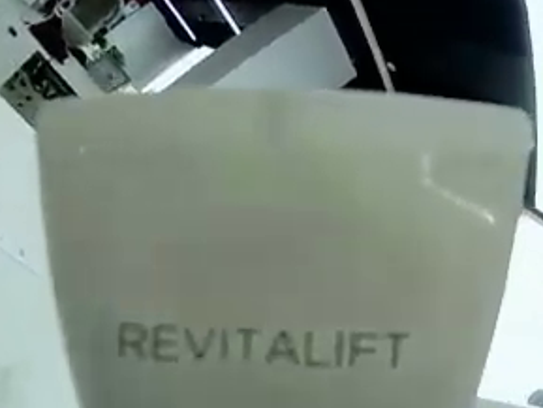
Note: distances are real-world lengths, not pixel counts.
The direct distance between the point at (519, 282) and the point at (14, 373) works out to 277.0 centimeters.
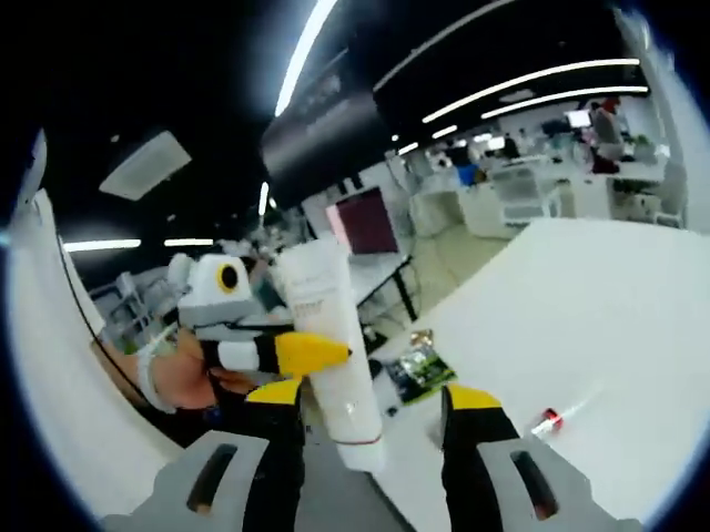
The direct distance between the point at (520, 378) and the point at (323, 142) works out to 77.2 centimeters.
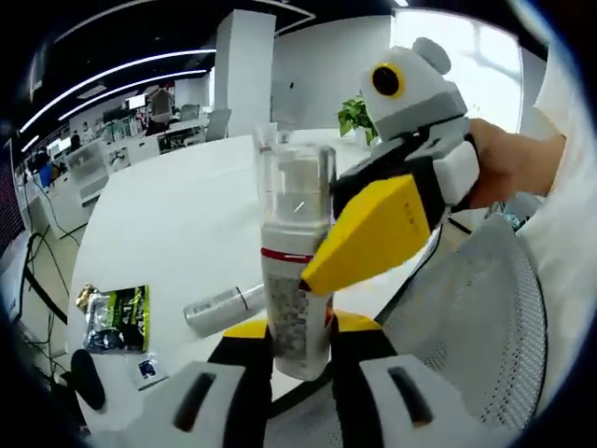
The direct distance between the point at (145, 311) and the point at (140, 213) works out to 32.2 centimeters.
